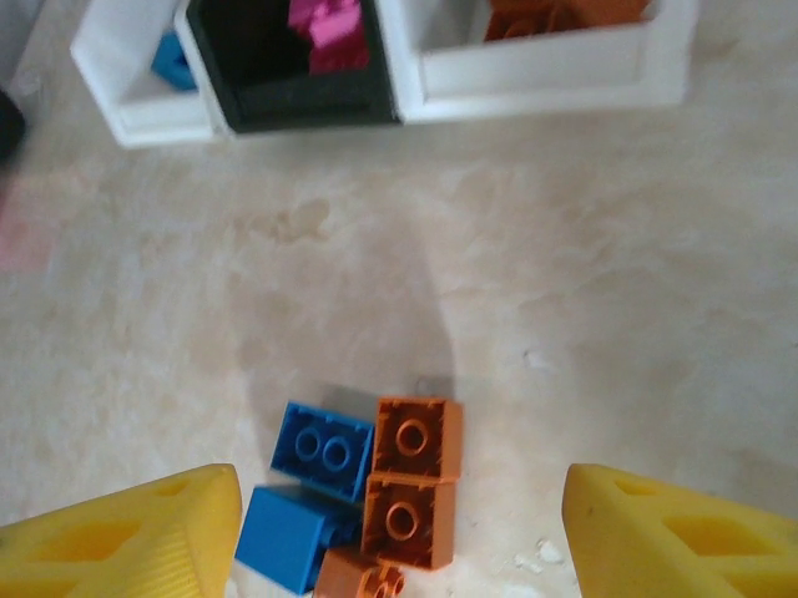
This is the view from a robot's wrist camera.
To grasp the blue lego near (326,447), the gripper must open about 3 centimeters.
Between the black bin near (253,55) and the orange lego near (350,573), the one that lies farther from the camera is the black bin.
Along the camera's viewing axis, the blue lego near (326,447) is 22 centimeters out.
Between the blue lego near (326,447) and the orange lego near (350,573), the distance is 5 centimeters.
